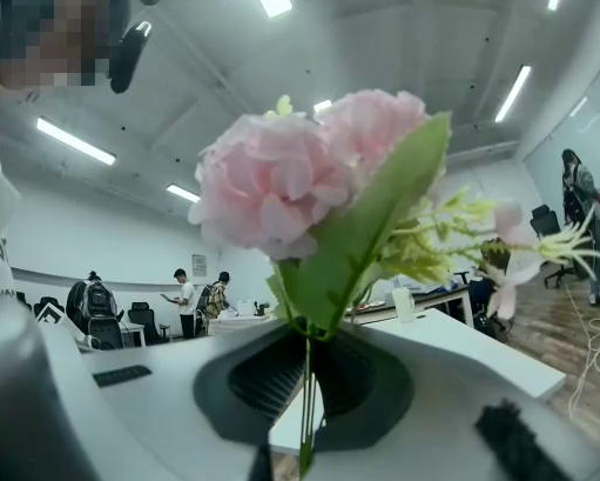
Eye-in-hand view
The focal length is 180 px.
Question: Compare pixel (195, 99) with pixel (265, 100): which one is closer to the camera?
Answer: Pixel (195, 99) is in front.

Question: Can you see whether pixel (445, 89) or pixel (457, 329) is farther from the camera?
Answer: Pixel (445, 89), it's more distant.

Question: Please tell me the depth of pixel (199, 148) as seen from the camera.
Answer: Looks like 2.63 meters.

